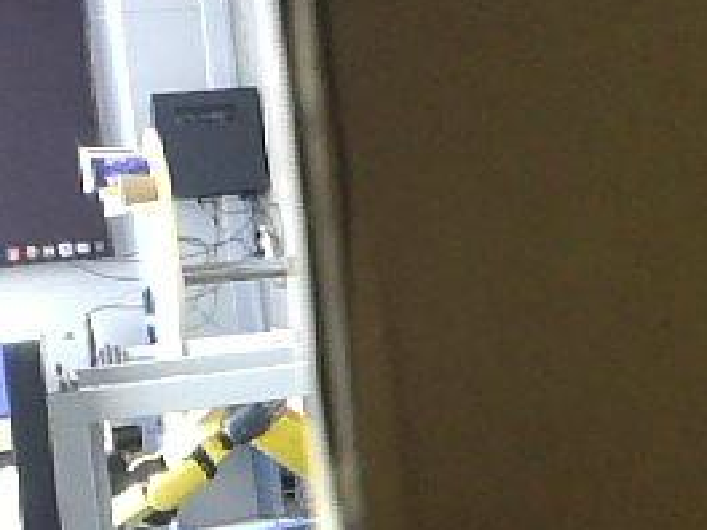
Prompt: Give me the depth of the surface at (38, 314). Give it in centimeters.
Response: 493.3 centimeters or so.

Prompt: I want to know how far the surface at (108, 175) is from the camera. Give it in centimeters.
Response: It's roughly 302.4 centimeters from the lens.

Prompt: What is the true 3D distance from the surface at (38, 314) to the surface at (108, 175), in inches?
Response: It's about 80.4 inches.

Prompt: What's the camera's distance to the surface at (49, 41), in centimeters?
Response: It's about 488.5 centimeters away.

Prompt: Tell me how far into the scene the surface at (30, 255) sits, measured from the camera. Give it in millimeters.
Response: It's 4871 millimeters away.

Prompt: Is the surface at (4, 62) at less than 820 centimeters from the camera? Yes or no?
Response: Yes.

